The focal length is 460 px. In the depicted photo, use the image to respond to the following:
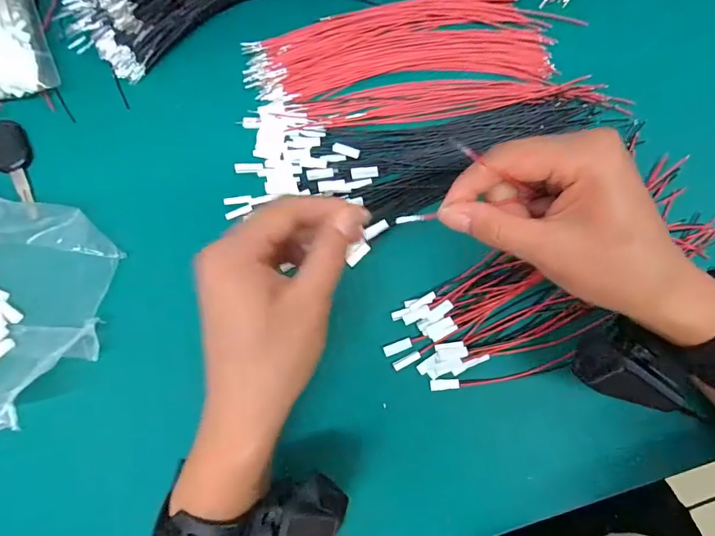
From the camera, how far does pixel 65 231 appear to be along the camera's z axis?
1.112ft

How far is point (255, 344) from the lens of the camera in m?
0.220

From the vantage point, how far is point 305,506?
23.6cm

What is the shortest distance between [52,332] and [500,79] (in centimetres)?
37.4

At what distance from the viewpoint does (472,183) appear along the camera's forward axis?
23.2cm

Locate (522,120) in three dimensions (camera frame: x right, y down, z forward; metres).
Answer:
(0.126, -0.112, 0.338)

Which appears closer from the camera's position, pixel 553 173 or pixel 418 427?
pixel 553 173

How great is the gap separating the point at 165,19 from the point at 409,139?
0.670 feet

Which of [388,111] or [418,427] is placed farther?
[388,111]

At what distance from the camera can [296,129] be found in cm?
35.2

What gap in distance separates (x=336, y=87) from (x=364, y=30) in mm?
55

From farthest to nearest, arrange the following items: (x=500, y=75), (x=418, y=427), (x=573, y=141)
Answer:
(x=500, y=75) → (x=418, y=427) → (x=573, y=141)

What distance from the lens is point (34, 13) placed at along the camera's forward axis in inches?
15.13

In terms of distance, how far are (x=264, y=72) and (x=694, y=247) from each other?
1.136 feet

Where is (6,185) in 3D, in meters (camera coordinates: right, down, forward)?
(-0.259, -0.062, 0.370)

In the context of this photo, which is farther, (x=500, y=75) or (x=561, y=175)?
(x=500, y=75)

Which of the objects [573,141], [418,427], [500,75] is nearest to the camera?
[573,141]

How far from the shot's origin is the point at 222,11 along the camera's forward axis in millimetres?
383

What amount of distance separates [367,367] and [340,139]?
0.559 feet

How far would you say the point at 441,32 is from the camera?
1.193 ft

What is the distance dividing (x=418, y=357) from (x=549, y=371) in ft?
0.293

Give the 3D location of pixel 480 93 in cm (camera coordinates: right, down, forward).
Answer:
(9.6, -13.6, 35.0)

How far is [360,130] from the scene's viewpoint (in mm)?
353
